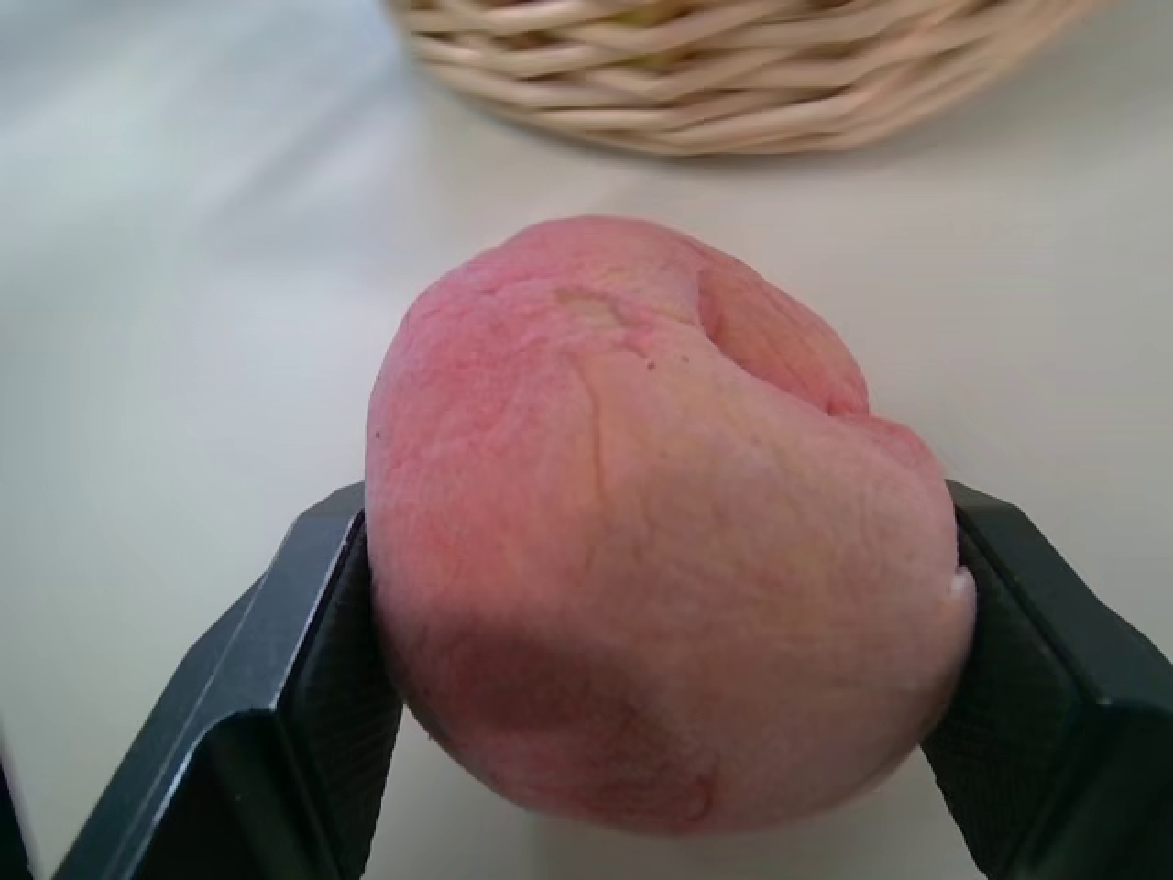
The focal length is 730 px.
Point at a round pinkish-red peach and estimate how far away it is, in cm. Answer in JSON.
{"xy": [660, 552], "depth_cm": 5.7}
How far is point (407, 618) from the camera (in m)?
0.065
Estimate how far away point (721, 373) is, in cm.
6.3
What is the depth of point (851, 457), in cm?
6.2
